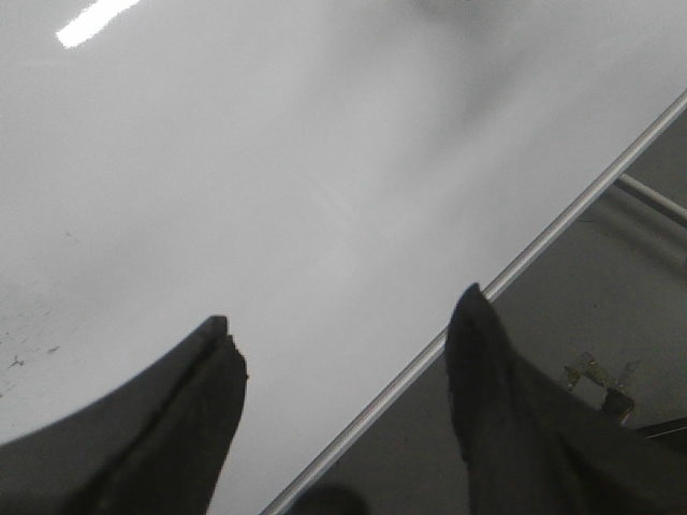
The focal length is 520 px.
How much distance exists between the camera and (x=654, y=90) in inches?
19.64

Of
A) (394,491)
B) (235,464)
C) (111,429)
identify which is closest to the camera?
(111,429)

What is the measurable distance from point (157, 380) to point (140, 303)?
269mm

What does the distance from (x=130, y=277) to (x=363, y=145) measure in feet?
0.590

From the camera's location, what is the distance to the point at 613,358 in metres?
1.086

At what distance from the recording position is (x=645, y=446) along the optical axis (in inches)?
2.77

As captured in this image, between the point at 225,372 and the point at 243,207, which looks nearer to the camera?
the point at 225,372

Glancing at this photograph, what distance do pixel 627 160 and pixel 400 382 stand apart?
0.298 metres

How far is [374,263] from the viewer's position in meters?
0.411

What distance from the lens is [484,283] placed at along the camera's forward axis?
473 mm

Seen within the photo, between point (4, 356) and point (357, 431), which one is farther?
point (357, 431)

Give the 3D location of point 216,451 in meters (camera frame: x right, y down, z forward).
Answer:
(-0.025, 0.042, 0.102)

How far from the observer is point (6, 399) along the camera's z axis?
31.3cm

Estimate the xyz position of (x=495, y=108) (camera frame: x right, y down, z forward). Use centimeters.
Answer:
(12.0, -10.0, 42.2)

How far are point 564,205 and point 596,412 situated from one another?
1.457 feet

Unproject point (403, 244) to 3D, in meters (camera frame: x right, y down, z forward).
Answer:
(0.047, 0.008, 0.419)

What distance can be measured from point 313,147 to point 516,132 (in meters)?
0.181

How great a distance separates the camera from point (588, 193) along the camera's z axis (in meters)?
0.492

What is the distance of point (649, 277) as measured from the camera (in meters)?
1.158

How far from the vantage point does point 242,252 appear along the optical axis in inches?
14.11

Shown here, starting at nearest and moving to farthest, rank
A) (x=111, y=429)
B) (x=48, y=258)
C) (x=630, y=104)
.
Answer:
(x=111, y=429)
(x=48, y=258)
(x=630, y=104)

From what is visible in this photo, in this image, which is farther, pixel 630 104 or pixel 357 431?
pixel 630 104

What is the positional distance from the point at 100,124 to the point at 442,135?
24.0 centimetres
